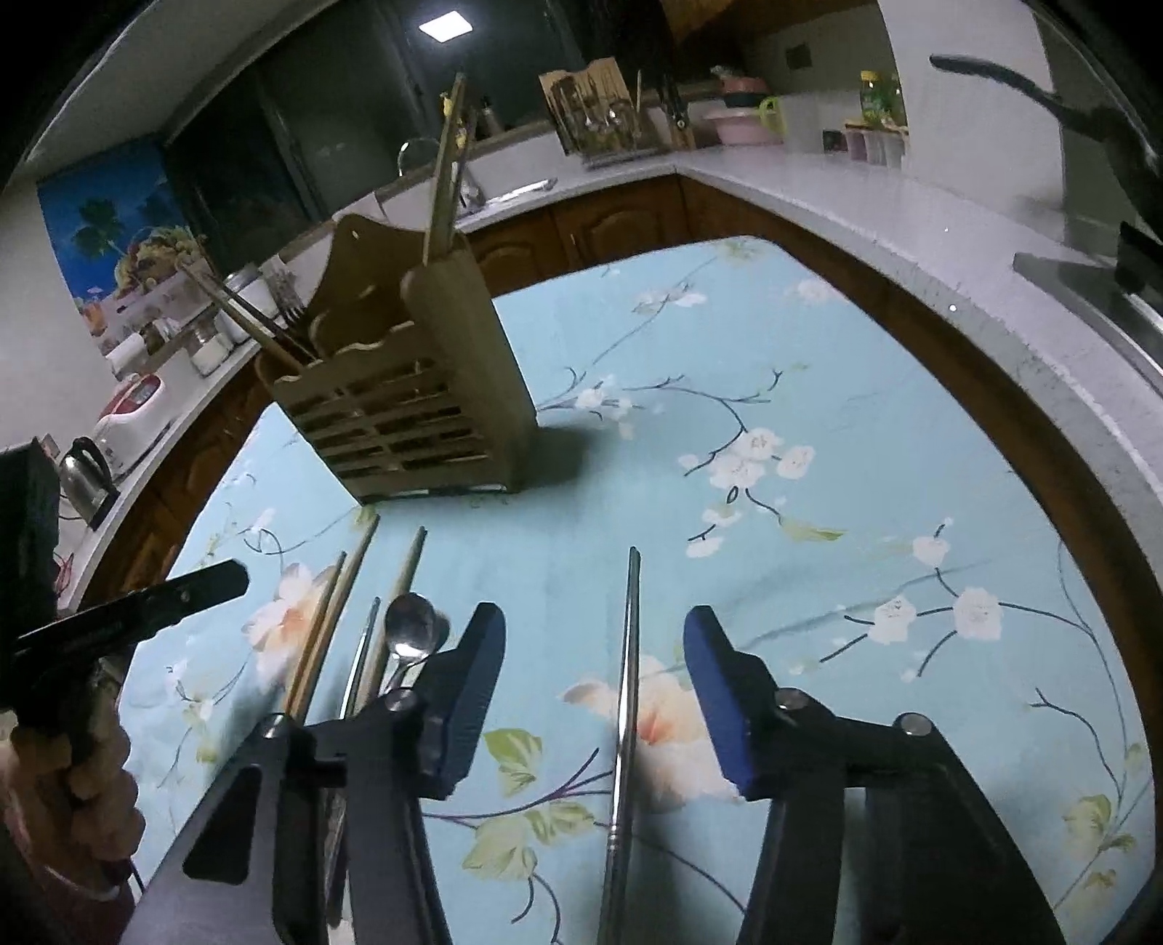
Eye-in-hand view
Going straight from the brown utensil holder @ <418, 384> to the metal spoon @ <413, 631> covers 4.9 in.
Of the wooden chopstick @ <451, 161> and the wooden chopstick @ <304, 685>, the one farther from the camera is the wooden chopstick @ <304, 685>.
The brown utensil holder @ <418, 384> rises 6.4 in from the work surface.
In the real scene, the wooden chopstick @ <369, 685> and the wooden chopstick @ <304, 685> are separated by 2.2 in, point to point.
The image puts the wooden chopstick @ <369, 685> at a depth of 7.8 in.
